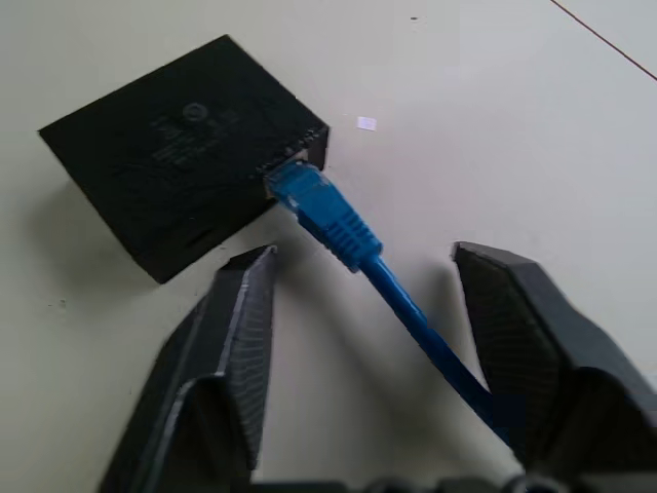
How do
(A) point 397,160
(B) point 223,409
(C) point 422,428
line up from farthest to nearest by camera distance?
(A) point 397,160 > (C) point 422,428 > (B) point 223,409

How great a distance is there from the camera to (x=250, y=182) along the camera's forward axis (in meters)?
0.100

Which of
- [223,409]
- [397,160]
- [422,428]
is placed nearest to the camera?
[223,409]

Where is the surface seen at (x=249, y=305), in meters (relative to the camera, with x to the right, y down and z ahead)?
(-0.013, 0.011, 0.074)

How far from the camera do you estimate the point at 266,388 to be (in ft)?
0.253

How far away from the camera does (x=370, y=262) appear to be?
0.303ft

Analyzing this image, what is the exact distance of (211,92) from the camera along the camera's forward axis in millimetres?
109

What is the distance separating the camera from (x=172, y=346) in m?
0.065

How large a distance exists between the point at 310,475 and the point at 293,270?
0.161 ft

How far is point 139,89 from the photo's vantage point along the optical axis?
0.353 ft

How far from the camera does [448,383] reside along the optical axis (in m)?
0.096

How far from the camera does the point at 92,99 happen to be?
129 millimetres

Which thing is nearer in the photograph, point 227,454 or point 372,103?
point 227,454

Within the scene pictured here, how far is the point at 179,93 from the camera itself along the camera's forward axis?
108 mm

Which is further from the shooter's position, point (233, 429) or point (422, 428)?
point (422, 428)

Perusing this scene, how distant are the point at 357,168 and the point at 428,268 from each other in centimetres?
3.7

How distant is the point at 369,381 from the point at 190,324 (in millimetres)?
48

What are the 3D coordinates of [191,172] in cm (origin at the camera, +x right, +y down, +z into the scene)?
(-3.2, -1.8, 9.8)

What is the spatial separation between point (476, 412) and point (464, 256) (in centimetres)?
3.5

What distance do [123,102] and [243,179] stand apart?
0.040 meters

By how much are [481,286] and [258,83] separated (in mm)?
78

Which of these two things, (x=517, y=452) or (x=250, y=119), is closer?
(x=517, y=452)

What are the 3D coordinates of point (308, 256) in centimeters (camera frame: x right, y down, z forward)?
(-0.4, 0.3, 11.3)
